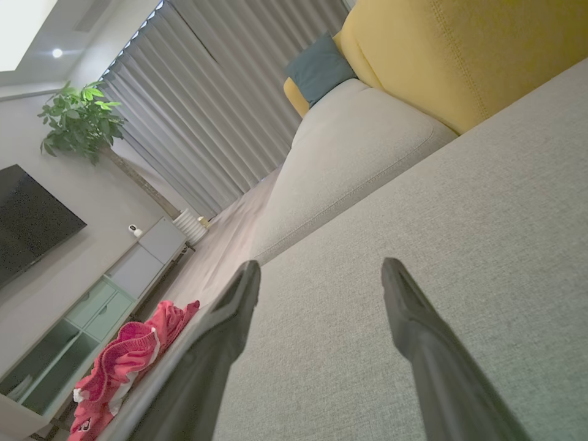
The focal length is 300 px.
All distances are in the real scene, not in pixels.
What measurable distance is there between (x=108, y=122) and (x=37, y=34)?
3.003 feet

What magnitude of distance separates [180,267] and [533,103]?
323.3 cm

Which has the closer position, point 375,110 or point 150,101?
point 375,110

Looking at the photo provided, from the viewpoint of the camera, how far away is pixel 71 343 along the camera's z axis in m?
2.05

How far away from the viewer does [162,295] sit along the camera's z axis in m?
2.77

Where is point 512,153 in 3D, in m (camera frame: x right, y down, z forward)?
(0.210, -0.065, 0.277)

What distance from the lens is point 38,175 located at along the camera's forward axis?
285.6 centimetres

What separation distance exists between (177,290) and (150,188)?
1585 millimetres

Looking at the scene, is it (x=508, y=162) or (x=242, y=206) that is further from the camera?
(x=242, y=206)

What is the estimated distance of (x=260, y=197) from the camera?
126.97 inches

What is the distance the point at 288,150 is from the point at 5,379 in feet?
10.65

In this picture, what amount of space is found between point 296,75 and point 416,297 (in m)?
2.90

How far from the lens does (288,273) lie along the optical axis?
0.41 m

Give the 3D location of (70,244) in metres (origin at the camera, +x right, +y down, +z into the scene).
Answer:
(-1.939, 0.213, 2.710)

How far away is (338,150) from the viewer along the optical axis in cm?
80.1

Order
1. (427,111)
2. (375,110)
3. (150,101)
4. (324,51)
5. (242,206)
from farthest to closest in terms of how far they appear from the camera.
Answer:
(150,101)
(242,206)
(324,51)
(375,110)
(427,111)

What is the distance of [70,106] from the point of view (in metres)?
3.09

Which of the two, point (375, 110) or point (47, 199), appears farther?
point (47, 199)

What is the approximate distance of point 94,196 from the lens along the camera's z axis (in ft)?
10.48

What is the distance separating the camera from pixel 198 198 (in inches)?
170.05

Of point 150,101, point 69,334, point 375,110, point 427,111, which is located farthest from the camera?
point 150,101

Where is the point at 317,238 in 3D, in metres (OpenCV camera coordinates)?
(0.036, 0.028, 0.454)

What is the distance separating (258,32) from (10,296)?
326.4 centimetres
